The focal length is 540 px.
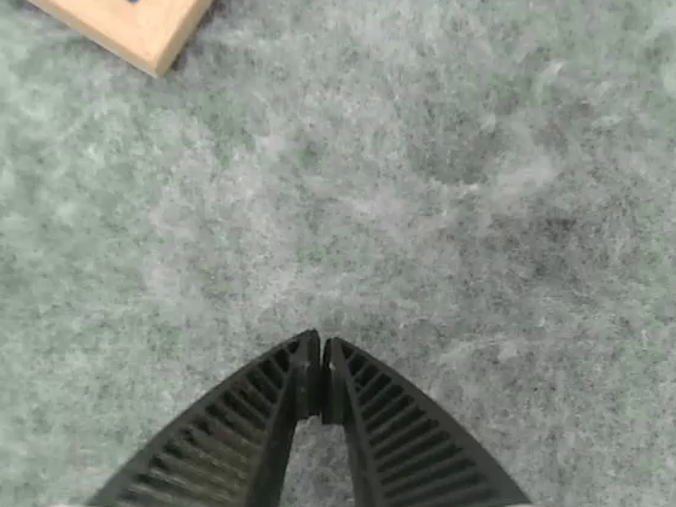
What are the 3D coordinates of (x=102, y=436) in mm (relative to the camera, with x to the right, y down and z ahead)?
(-53, 41, 123)

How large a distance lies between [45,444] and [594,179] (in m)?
0.150

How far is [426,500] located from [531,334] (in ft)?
0.237

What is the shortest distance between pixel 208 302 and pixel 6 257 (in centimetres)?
4.4

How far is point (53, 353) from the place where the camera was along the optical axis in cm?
12.3

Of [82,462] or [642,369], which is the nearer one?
[82,462]

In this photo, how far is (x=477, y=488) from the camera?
0.265ft

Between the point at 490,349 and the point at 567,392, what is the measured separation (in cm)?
2.5

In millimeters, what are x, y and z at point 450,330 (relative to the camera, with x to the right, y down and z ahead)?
(29, 20, 137)

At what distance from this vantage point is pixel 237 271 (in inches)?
5.13

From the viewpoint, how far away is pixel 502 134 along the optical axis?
0.144 meters

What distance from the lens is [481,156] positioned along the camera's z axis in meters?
0.142

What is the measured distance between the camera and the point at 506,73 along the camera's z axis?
145 mm

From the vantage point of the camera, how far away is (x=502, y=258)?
0.463 ft

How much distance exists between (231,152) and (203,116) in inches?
0.42

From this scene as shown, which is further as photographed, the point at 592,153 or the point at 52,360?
the point at 592,153

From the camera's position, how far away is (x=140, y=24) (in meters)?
0.122

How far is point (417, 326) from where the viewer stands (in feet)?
0.446

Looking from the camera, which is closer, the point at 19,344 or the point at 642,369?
the point at 19,344

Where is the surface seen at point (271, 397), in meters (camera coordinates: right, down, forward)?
(-0.013, 0.029, 0.108)

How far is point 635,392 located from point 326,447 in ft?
0.280
